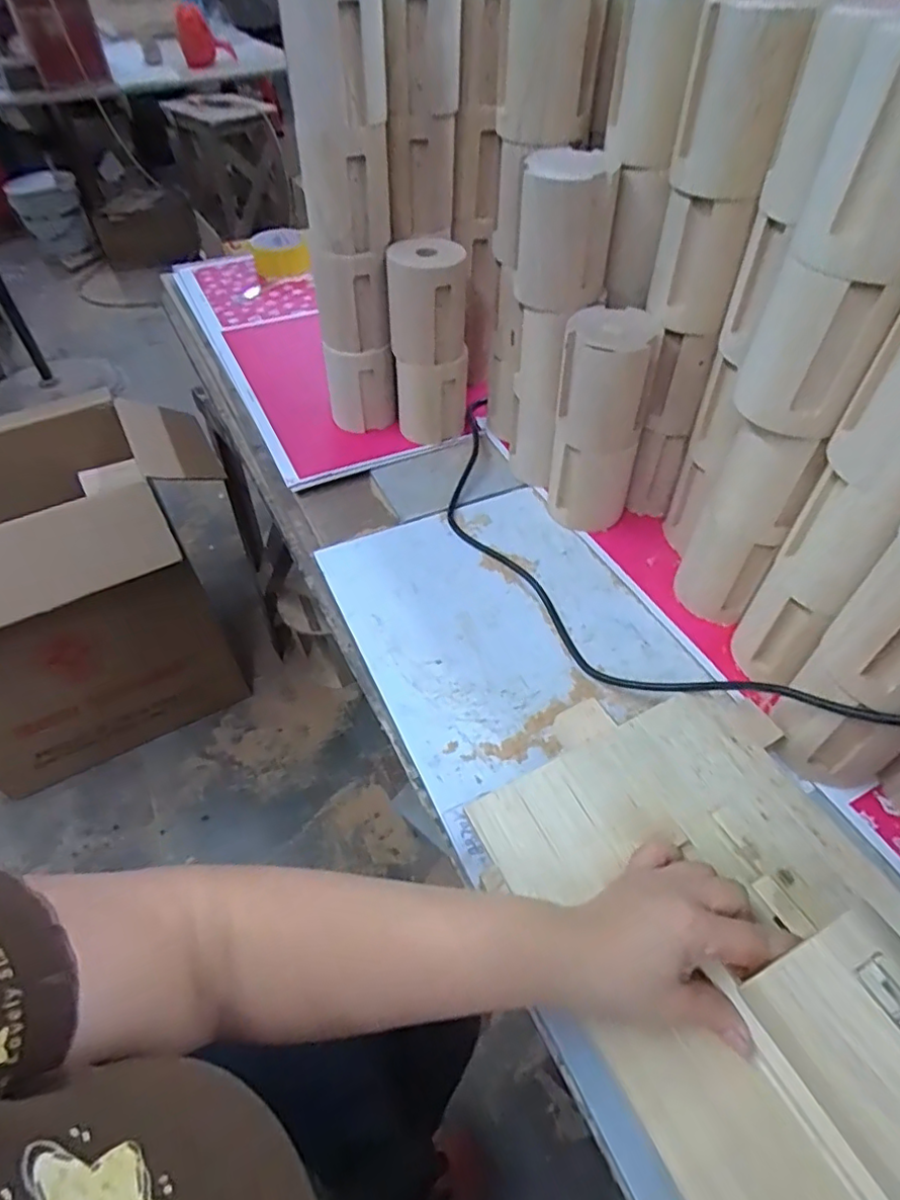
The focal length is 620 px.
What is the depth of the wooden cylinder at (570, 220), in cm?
53.1
